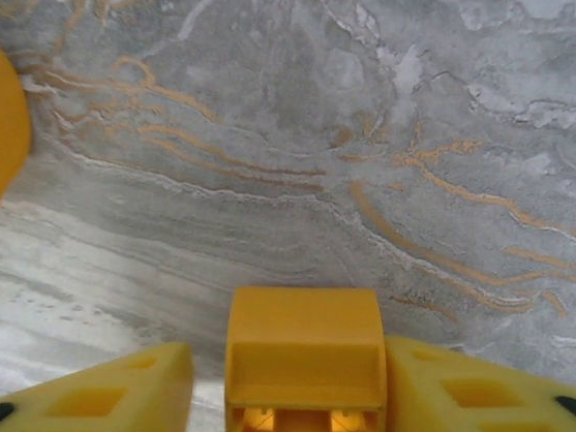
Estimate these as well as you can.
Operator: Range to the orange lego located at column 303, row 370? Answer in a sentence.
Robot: The orange lego located at column 303, row 370 appears at a camera distance of 8.0 cm.
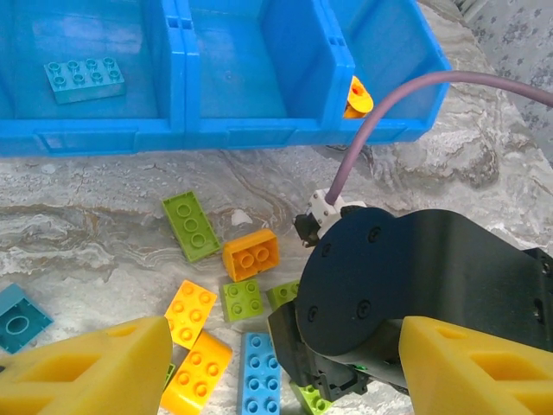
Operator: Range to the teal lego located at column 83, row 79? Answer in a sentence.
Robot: The teal lego located at column 83, row 79 appears at a camera distance of 31.7 cm.
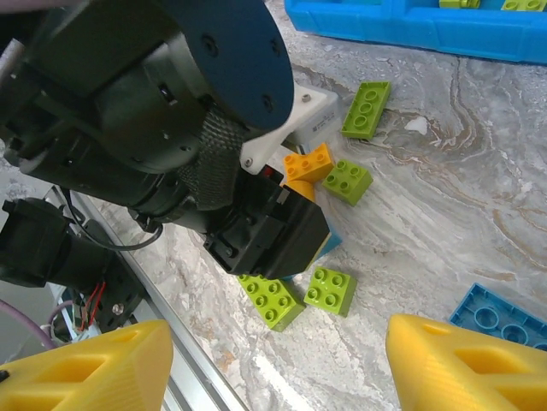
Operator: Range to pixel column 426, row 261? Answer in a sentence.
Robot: Pixel column 426, row 261 appears at a camera distance of 25.6 cm.
